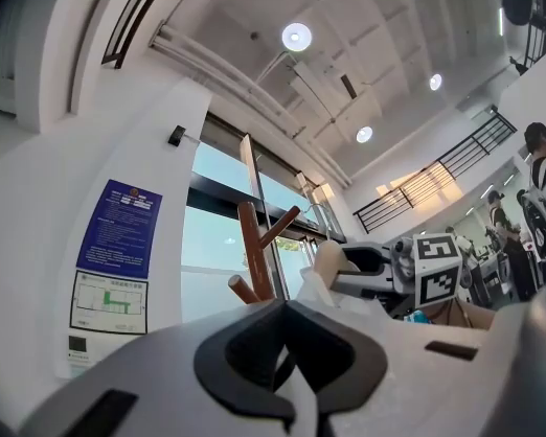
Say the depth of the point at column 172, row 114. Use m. 1.190 m.
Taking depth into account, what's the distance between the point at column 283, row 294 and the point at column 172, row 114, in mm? 1954 mm.
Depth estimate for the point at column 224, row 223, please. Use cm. 152.1 cm.
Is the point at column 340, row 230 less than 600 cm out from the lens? Yes.
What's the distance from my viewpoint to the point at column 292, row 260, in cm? 189.6 cm.
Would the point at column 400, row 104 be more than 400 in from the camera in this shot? No.
